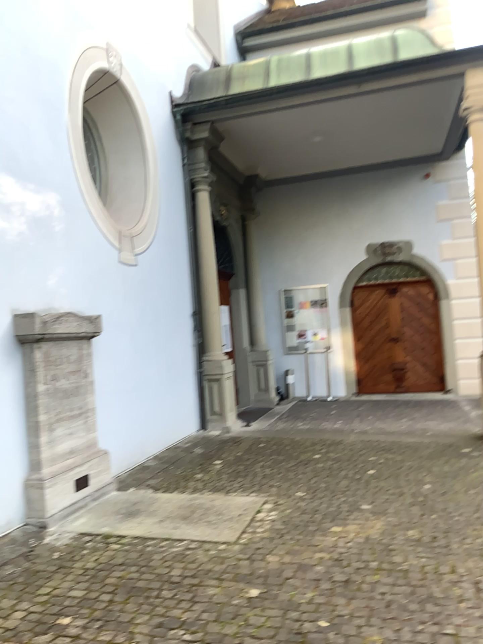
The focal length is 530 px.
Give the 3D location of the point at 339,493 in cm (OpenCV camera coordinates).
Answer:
(80, 144, 432)

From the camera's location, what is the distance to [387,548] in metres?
3.23

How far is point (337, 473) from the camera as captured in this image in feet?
16.0

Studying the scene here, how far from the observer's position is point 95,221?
4.89 m

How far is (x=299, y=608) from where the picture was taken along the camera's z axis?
2.55 metres

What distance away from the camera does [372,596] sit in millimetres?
2650

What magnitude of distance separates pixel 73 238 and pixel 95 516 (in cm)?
229

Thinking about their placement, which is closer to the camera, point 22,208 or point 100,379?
point 22,208

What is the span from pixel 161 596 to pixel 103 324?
264cm

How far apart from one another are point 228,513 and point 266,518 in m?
0.32

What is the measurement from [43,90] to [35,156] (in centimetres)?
52

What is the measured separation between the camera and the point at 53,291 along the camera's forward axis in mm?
4309

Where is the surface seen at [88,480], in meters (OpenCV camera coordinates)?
(-1.19, 1.30, 4.19)

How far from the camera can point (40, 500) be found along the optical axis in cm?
386

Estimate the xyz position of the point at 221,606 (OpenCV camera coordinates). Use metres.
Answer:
(-0.09, 1.43, 2.63)

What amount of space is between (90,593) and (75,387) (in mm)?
1767

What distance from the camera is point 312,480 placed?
468cm

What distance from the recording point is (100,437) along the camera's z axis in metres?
4.51

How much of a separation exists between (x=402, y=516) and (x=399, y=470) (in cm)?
114
